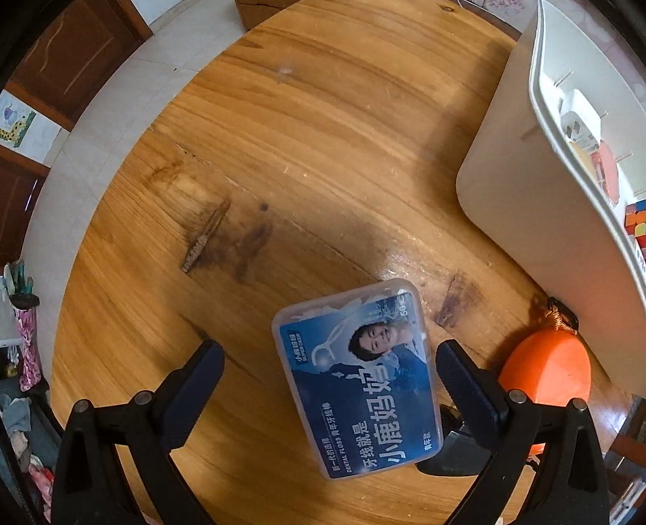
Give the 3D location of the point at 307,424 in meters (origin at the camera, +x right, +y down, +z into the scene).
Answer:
(-0.006, 0.065, 0.089)

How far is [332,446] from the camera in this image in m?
0.087

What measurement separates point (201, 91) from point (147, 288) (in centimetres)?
13.6

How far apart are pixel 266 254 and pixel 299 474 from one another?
0.429ft

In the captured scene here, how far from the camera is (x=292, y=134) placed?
0.131 meters

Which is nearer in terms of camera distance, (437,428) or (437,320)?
(437,428)

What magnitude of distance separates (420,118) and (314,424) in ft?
0.557

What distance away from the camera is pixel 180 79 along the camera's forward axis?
0.140 meters

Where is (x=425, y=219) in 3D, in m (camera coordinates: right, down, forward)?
(0.053, -0.022, 0.126)

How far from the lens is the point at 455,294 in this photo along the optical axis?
122mm

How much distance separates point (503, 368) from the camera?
0.107m

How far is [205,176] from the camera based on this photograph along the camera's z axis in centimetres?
13.0

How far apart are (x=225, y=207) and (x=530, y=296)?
7.33 inches

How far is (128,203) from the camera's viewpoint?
131mm

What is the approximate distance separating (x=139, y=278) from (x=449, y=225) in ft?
0.591

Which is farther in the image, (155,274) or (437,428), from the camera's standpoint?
(155,274)

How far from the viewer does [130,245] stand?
0.422ft

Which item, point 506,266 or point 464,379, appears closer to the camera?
point 464,379

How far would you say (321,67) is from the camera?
5.33 inches

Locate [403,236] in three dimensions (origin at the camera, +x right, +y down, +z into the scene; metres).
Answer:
(0.041, -0.013, 0.125)

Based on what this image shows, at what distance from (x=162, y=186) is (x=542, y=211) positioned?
0.633ft
